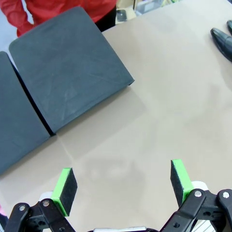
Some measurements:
Operator: Are the camera and the surface at 230,184 separated by more than 20 centimeters? Write 1 for yes and 0 for no.
Robot: 1
Operator: Estimate depth: the stand near 62,81.
Robot: Somewhere near 36.6 centimeters.
Operator: For this image, determine the depth of the surface at 63,206.
Robot: Close to 10.3 centimeters.
Operator: How far off is the surface at 80,135 from whoever took this picture?
Robot: Estimated at 41.3 centimeters.
Operator: Estimate depth: the surface at 215,122.
Robot: About 42.7 centimeters from the camera.
